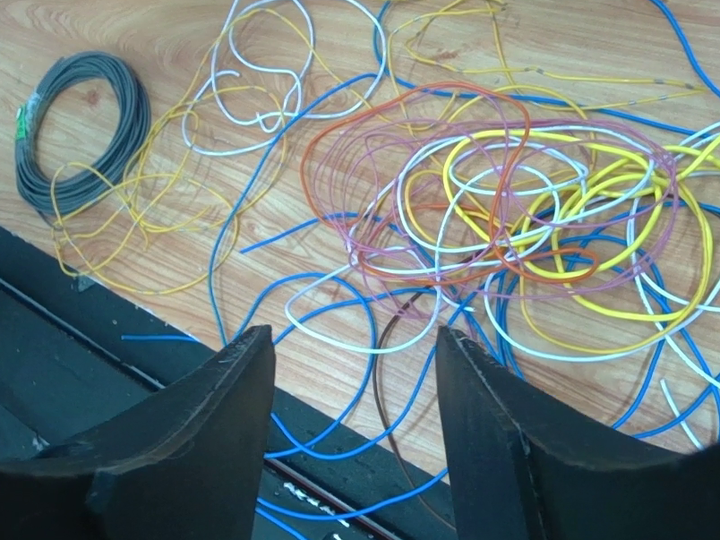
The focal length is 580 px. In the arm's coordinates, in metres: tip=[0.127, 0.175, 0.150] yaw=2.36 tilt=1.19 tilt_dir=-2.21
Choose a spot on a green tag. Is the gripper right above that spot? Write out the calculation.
Green tag: pixel (22, 122)
Where the gripper would land: (459, 389)
Error right in the image ≈ -0.316 m
Error up in the image ≈ 0.209 m
Image right, in the arm's axes = (cos(yaw), sin(yaw)) = (cos(2.36), sin(2.36)) = (-0.710, 0.704)
Image up, in the arm's axes = (-sin(yaw), cos(yaw)) = (-0.704, -0.710)
Move = error right · image right + error up · image up = -0.316 · (-0.710, 0.704) + 0.209 · (-0.704, -0.710) = (0.077, -0.371) m
Target = tip + move = (0.127, 0.175) + (0.077, -0.371) = (0.204, -0.196) m
Distance to move = √(0.077² + (-0.371)²) = 0.379 m
Lined up (within 0.02 m)? 0.379 ≥ 0.02, so no
